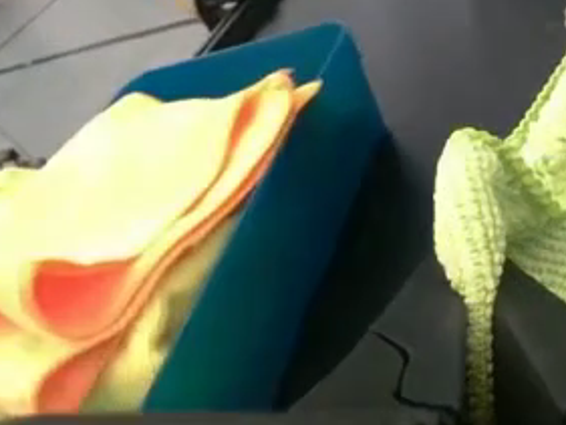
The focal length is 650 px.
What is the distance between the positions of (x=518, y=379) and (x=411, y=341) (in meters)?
0.013

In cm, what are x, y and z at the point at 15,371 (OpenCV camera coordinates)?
(-9.9, 6.0, 27.3)

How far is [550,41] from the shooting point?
330 mm

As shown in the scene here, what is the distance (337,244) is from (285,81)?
84 millimetres

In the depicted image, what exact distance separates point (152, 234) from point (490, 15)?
9.43 inches

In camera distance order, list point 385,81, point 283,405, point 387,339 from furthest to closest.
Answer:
point 385,81 → point 283,405 → point 387,339

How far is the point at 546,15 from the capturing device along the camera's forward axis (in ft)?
1.134

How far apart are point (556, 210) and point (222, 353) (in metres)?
0.185

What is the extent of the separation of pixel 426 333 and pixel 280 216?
0.221 meters

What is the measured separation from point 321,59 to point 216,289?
156 millimetres

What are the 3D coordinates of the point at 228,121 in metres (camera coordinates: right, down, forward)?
(-0.023, -0.040, 0.295)

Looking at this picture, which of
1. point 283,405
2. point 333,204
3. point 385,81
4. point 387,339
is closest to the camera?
point 387,339

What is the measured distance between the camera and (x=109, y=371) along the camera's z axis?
26.7 centimetres

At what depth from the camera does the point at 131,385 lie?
0.262 meters

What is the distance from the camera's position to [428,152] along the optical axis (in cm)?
33.0

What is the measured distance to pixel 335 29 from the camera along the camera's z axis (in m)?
0.340

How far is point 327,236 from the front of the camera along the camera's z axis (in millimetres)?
323

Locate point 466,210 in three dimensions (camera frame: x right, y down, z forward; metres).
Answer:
(0.026, 0.000, 0.090)

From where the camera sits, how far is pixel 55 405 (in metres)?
0.262

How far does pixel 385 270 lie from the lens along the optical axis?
0.969ft

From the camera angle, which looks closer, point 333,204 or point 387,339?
point 387,339

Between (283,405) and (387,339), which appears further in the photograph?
(283,405)

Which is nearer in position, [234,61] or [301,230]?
[301,230]
